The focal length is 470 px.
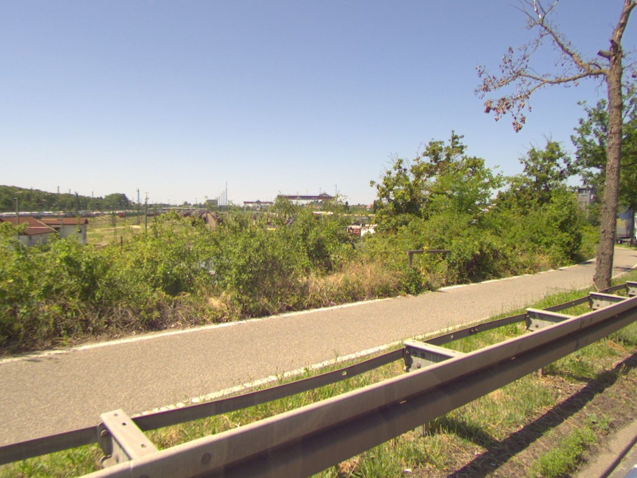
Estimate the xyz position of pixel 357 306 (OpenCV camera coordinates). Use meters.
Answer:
(0.60, 1.04, 7.67)

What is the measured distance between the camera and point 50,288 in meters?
5.07

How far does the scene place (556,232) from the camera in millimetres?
19653

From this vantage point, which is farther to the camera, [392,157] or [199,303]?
[392,157]

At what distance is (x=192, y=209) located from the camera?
680 cm

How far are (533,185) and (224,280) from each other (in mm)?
28697

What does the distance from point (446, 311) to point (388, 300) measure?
3.40ft

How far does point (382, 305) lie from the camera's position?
7.92m

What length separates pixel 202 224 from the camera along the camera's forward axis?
7006 millimetres

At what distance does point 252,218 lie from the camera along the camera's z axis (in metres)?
8.55

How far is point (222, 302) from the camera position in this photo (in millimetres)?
6390

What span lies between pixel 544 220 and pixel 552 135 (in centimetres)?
1258

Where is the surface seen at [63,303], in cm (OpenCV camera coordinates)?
(-284, 69, 502)

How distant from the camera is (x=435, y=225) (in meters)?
13.7

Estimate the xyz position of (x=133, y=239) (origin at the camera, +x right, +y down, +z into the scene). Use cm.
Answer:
(-276, 1, 682)

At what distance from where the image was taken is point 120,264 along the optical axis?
5.77 metres

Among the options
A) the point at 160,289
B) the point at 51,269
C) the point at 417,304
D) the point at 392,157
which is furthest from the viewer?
the point at 392,157

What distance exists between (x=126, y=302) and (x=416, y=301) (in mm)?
4896

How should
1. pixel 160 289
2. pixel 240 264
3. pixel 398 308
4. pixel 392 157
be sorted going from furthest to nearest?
1. pixel 392 157
2. pixel 398 308
3. pixel 240 264
4. pixel 160 289

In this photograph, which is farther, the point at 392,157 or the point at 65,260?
the point at 392,157

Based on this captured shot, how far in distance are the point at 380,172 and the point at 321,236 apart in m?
10.6

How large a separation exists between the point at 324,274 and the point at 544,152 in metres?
24.7

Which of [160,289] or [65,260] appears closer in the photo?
[65,260]
